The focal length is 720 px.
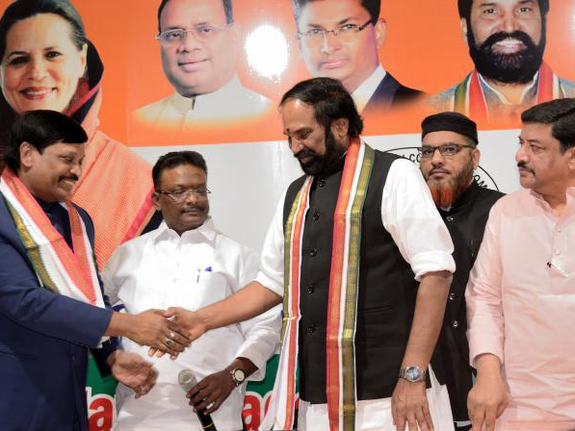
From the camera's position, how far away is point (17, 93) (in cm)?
411

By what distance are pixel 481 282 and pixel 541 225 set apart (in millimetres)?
288

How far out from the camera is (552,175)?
8.24ft

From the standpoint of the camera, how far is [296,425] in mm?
2807

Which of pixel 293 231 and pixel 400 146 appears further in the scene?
pixel 400 146

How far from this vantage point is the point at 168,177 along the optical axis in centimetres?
356

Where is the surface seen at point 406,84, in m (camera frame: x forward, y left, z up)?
(3.93, -0.65, 0.72)

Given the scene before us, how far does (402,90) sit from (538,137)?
57.5 inches

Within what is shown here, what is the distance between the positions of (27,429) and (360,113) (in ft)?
7.56

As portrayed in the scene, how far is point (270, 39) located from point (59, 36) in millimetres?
1210

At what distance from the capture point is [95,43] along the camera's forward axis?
13.5 ft

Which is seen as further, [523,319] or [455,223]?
[455,223]

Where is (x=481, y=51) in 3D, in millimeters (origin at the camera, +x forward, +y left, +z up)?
(3903, -1048, 889)

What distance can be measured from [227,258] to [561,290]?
1626 mm

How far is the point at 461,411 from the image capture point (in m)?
3.09

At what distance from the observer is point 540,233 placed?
2481 mm

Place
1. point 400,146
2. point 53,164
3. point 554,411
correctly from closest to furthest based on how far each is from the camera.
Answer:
point 554,411 → point 53,164 → point 400,146

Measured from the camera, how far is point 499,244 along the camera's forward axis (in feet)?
8.42

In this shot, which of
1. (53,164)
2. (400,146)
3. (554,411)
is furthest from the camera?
(400,146)

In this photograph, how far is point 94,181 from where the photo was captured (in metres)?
4.07

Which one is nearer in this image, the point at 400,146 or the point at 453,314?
the point at 453,314

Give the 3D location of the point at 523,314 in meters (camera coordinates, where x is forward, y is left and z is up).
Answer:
(2.46, -0.80, -0.34)

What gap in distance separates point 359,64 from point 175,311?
175 centimetres
